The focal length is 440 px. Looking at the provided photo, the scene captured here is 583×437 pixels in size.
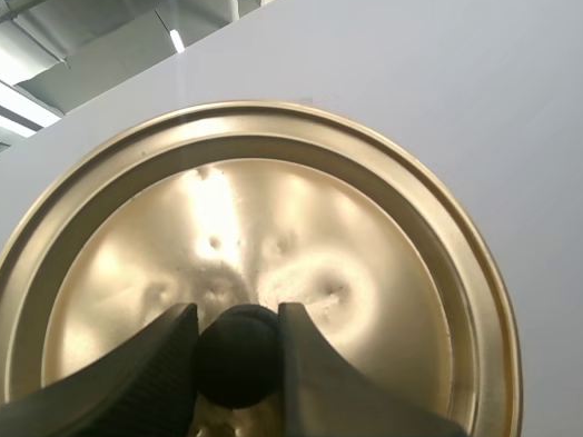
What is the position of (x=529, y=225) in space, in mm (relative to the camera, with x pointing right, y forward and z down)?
(177, 325, 5)

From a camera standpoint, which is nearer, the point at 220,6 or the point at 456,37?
the point at 456,37

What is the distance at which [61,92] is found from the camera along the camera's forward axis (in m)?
1.279

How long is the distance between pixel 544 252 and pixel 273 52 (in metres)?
0.252

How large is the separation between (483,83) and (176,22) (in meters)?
1.084

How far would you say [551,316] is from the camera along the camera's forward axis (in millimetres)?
324

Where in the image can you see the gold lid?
[245,250]

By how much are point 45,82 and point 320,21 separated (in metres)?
1.196

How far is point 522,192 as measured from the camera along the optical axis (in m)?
0.326

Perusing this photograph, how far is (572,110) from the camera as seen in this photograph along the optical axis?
335 mm

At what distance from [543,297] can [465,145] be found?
12.7 cm

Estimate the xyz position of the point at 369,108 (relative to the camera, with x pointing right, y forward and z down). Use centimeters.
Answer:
(5.9, 32.6, -8.3)

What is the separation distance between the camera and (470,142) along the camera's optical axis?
327 millimetres

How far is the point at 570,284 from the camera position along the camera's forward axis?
0.326 metres

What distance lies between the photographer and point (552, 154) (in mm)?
331

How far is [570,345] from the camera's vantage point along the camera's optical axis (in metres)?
0.325
